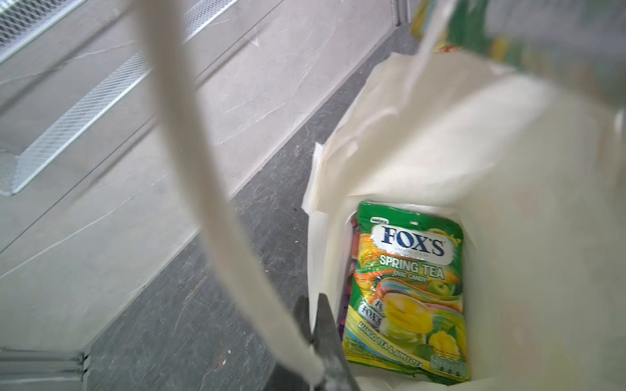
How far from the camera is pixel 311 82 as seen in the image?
1.923ft

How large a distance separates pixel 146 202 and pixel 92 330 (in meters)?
0.32

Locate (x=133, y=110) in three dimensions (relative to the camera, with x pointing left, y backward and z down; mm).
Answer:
(319, -388, -123)

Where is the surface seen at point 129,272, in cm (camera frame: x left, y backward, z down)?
(41.7, -49.4, 18.5)

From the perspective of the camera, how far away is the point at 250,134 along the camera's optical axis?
0.54 meters

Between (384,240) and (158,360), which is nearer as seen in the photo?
(384,240)

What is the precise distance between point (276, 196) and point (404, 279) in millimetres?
319

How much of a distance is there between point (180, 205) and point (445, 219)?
526 millimetres

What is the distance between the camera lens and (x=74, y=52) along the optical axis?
0.32 m

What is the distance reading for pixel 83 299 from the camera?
1.515ft

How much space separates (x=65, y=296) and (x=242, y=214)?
1.224 ft

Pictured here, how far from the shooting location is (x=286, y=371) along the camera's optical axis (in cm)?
6.0

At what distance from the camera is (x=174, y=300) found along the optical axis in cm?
44.9

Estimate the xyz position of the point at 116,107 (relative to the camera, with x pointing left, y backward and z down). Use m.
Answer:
(0.335, -0.372, -0.124)

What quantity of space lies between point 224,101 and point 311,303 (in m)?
0.48

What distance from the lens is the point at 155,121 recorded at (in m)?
0.41

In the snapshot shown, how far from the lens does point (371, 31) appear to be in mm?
641

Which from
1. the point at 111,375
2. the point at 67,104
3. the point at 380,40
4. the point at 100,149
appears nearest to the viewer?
the point at 67,104

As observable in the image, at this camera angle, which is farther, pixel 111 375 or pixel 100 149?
pixel 111 375

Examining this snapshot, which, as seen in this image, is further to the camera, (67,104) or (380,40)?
(380,40)

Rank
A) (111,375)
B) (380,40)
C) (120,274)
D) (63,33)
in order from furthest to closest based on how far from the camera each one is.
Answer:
(380,40)
(120,274)
(111,375)
(63,33)

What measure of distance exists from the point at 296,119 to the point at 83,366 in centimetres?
71.7

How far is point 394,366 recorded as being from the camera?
204 mm
